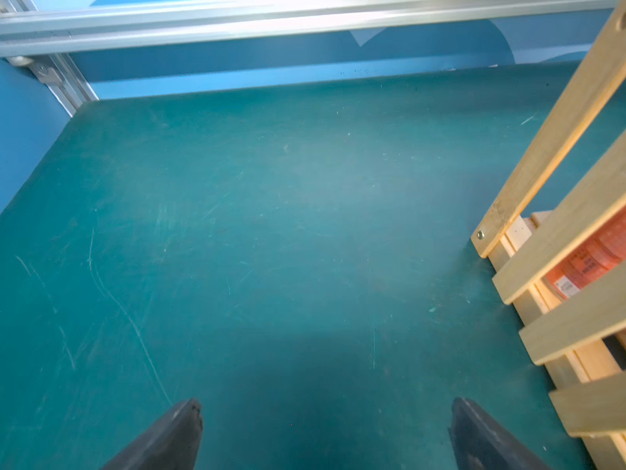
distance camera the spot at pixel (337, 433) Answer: 14.2 centimetres
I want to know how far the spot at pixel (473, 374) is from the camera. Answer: 15.3 centimetres
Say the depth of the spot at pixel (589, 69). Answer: 10.9 centimetres
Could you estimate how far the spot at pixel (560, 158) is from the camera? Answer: 13.0 centimetres
